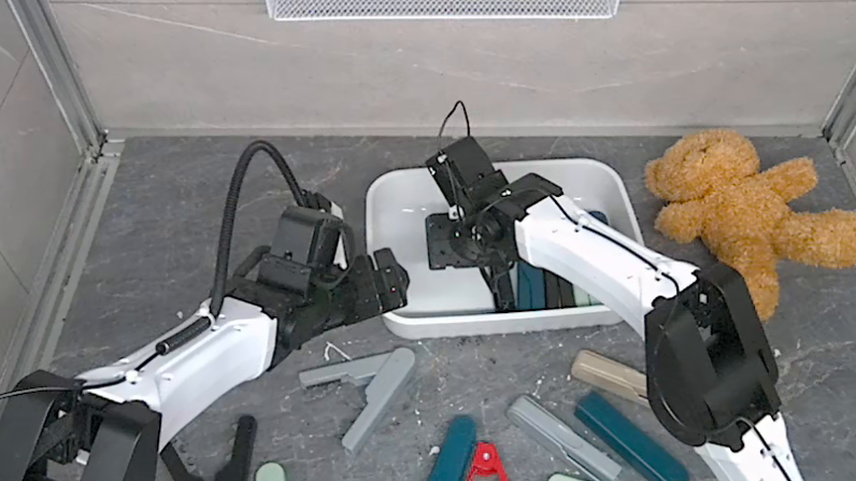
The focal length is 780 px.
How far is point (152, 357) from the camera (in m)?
0.53
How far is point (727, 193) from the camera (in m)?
1.05
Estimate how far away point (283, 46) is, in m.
1.15
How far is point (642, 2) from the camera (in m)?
1.08
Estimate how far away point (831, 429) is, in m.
0.93
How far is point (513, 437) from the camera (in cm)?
92.0
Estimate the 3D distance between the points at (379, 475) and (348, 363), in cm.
14.5
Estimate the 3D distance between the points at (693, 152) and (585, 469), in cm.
46.2
